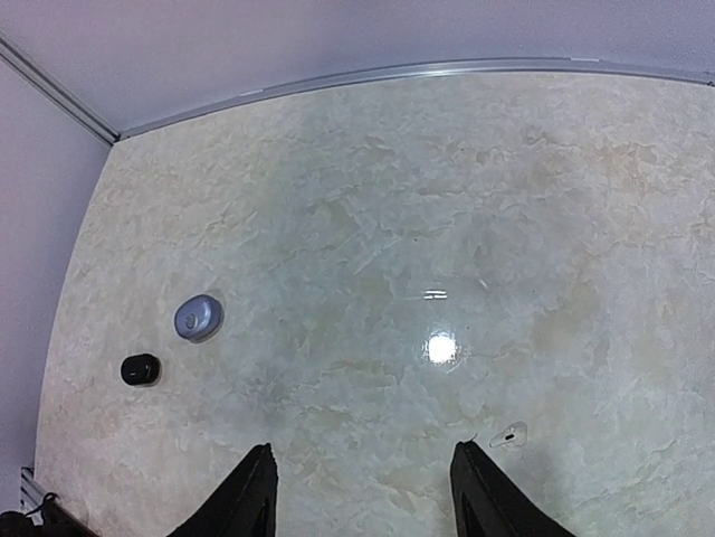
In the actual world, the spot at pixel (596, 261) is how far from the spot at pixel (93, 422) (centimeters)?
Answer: Roughly 68.3 centimeters in a straight line.
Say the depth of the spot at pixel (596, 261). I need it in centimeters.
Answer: Somewhere near 32.3 centimeters.
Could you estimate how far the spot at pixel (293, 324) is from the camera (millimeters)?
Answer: About 398 millimeters from the camera.
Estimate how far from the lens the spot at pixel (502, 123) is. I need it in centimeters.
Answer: That's 40.6 centimeters.
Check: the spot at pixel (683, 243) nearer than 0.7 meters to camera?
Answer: yes
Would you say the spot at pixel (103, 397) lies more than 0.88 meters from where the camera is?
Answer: no
